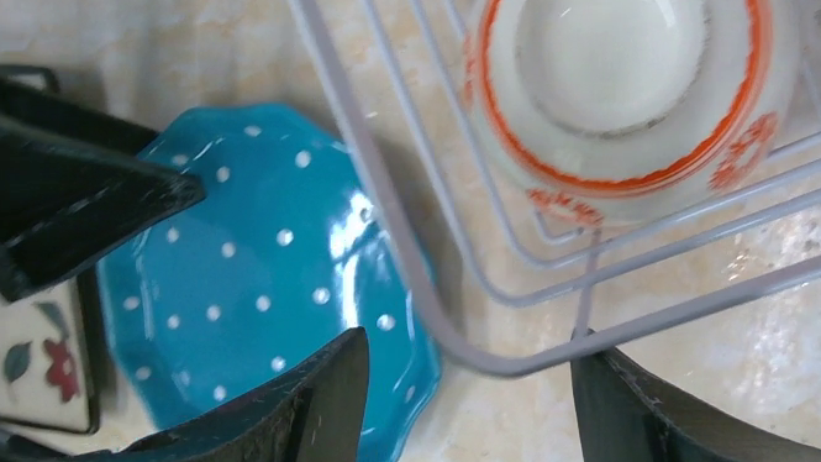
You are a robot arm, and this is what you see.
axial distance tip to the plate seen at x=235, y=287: 8.9 cm
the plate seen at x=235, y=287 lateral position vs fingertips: left: 12.6 cm
